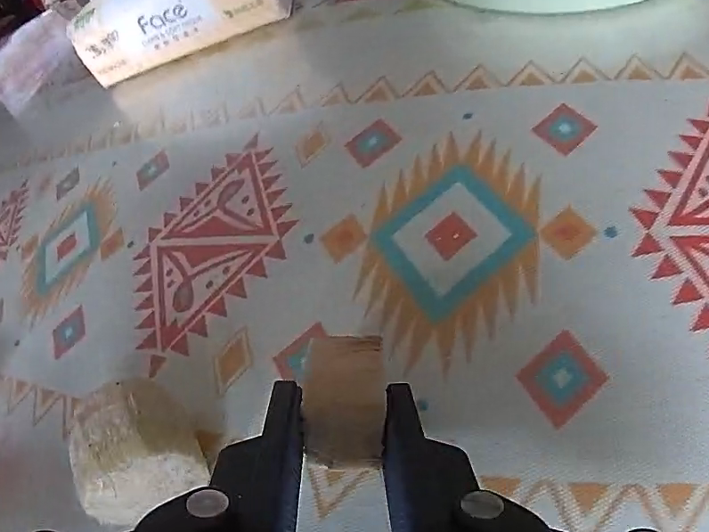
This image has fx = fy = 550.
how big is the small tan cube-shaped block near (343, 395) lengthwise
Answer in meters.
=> The maximum extent of the small tan cube-shaped block near (343, 395) is roughly 0.03 m.
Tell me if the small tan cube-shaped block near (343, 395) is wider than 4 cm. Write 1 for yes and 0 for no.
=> 0
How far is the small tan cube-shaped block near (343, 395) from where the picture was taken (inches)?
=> The small tan cube-shaped block near (343, 395) sits 4 in from the camera.
